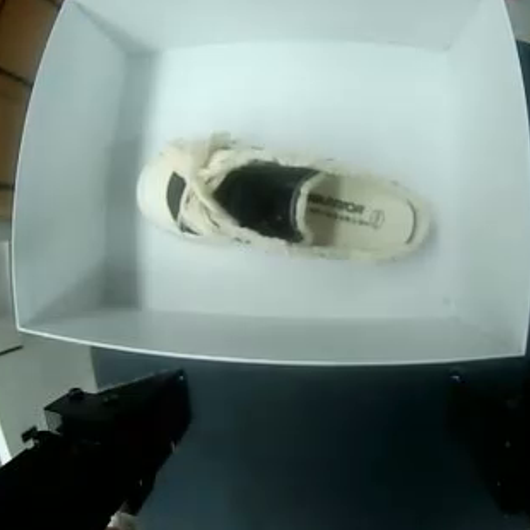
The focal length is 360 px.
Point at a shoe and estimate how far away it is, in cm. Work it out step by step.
Pixel: (216, 188)
Edge pixels: (273, 248), (293, 157)
Size in the image = √((293 − 273)² + (248 − 157)²) = 93 px
True size ≈ 7.4 cm
Distance from the camera = focal length × true size / size in the image = 360 × 7.4 / 93 = 28.6 cm
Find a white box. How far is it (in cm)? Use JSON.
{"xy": [368, 60], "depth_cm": 34.2}
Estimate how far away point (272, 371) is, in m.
0.347
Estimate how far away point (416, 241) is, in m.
0.311
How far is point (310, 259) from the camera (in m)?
0.344
